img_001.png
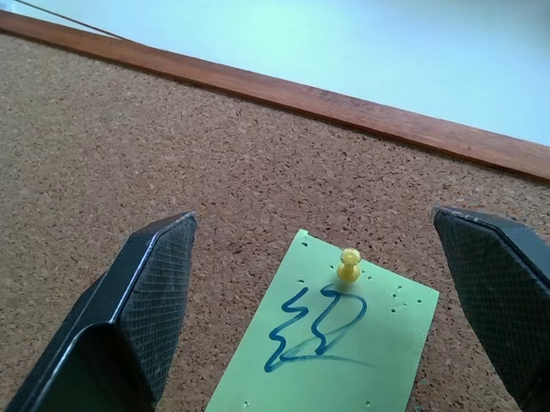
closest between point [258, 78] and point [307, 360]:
point [307, 360]
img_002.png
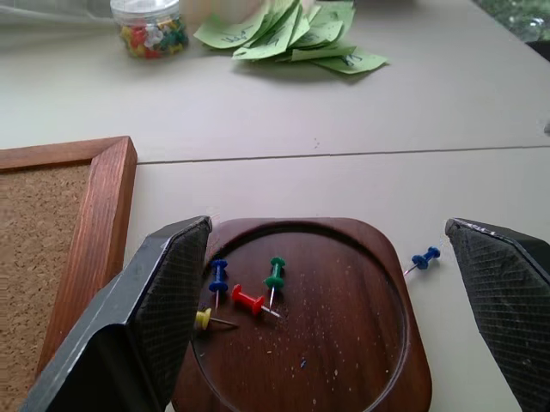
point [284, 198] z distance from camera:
20 cm
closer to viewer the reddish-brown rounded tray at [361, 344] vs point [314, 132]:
the reddish-brown rounded tray at [361, 344]
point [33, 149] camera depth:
20 cm
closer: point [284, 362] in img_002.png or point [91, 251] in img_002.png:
point [284, 362] in img_002.png
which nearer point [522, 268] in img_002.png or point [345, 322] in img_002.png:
point [522, 268] in img_002.png
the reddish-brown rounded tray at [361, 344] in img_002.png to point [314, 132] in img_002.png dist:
15 cm
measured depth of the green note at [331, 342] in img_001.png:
11 cm
